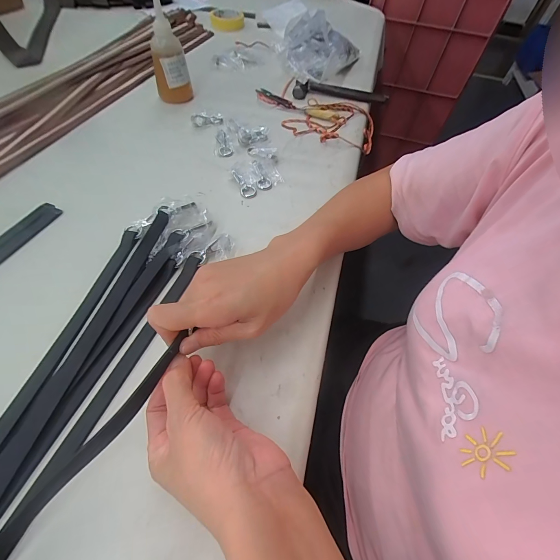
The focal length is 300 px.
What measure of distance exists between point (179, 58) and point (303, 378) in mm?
598

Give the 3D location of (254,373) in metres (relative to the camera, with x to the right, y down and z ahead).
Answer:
(-0.024, 0.090, 0.286)

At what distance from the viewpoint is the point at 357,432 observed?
335 millimetres

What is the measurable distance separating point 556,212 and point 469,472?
0.576 feet

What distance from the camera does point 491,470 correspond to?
0.563 feet

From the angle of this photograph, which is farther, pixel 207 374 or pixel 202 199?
pixel 202 199

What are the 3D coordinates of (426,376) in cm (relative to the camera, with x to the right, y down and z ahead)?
(12.4, 8.2, 25.1)

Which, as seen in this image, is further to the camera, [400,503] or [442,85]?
[442,85]

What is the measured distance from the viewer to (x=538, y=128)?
0.220m

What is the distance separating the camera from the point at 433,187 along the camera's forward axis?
30.4 centimetres

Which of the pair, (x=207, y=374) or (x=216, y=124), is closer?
(x=207, y=374)

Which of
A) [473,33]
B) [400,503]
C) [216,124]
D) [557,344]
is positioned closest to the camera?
[557,344]

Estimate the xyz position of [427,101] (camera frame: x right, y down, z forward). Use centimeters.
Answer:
(65.9, -79.9, 133.0)

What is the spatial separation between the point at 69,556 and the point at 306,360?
0.223m

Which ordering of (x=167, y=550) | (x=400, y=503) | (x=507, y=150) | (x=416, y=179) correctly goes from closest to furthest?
(x=167, y=550) → (x=507, y=150) → (x=400, y=503) → (x=416, y=179)

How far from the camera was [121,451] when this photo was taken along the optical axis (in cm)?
24.1

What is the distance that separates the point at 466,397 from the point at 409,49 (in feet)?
4.807

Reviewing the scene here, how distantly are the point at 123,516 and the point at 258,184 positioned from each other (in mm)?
399

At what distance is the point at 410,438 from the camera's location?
25.1 centimetres

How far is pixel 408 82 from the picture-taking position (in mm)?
1277

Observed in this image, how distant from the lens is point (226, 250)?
14.35 inches

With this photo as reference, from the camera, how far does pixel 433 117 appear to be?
1366 millimetres

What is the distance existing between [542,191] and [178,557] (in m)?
0.361
